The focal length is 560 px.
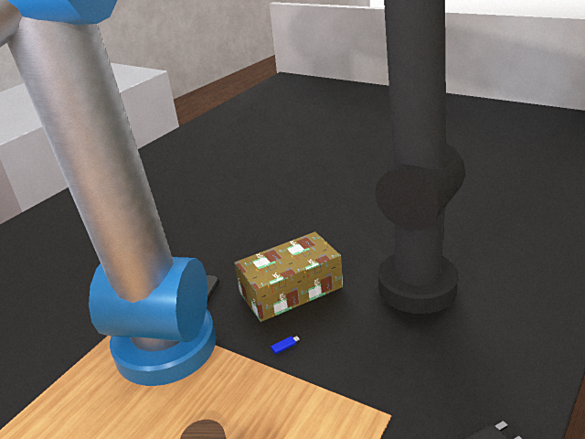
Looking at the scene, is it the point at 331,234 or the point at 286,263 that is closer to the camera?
the point at 286,263

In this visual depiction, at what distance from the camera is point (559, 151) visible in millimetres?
1144

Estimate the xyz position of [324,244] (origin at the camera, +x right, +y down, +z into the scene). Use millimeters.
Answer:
(48, 38, 841)

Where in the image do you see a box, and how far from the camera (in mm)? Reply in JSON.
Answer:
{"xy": [289, 275], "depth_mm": 787}

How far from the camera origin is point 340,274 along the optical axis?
32.82 inches

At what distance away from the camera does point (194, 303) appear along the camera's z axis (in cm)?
71.4

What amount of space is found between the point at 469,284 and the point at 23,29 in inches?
25.76

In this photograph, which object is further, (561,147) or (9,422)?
(561,147)

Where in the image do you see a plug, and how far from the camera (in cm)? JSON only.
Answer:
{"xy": [284, 344], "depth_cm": 75.1}

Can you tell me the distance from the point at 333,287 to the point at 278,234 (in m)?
0.185

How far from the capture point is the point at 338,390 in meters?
0.687

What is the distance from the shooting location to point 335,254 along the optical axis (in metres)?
0.818

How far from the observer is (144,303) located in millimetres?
667

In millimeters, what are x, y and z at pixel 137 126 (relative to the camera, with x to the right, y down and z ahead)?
(-697, -417, 2524)

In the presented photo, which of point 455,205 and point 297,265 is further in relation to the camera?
point 455,205

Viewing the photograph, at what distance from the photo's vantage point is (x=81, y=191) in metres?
0.576

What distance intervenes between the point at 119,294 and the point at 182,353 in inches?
4.40

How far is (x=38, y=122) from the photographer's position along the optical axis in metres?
2.176

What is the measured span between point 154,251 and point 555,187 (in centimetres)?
75.1
